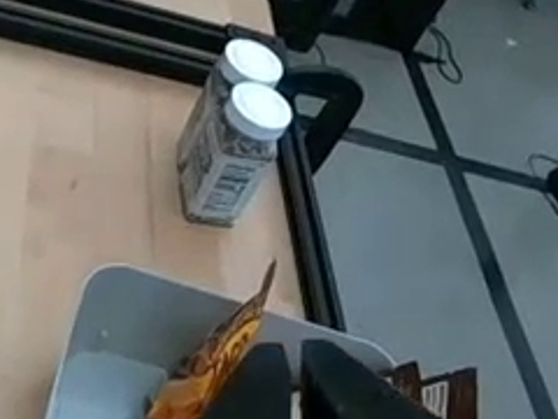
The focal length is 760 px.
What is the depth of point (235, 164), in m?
0.520
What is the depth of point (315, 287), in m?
0.550
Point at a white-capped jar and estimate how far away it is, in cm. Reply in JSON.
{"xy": [233, 154], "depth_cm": 51.4}
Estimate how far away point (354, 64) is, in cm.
243.4
